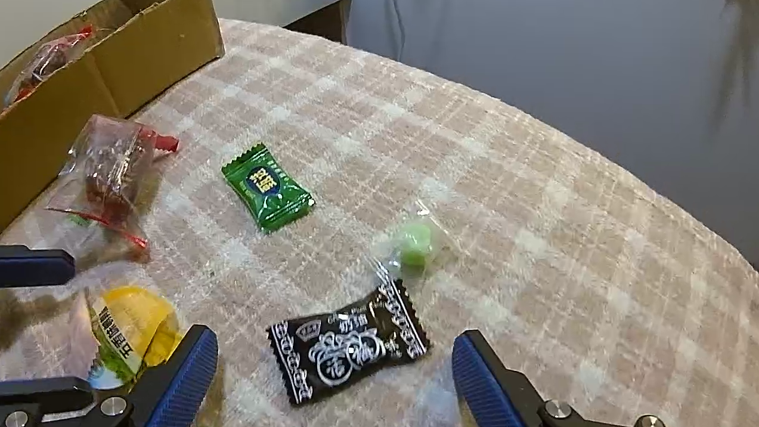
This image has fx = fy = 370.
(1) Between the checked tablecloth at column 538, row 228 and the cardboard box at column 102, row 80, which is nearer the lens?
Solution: the checked tablecloth
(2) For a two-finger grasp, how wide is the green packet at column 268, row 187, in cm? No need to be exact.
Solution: around 2 cm
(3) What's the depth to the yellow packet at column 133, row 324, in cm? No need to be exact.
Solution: around 12 cm
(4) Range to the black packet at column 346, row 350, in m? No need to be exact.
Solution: around 0.11 m
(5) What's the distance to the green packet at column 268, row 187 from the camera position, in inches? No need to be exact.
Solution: around 6 in
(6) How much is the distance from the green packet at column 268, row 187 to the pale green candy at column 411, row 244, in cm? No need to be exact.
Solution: around 7 cm
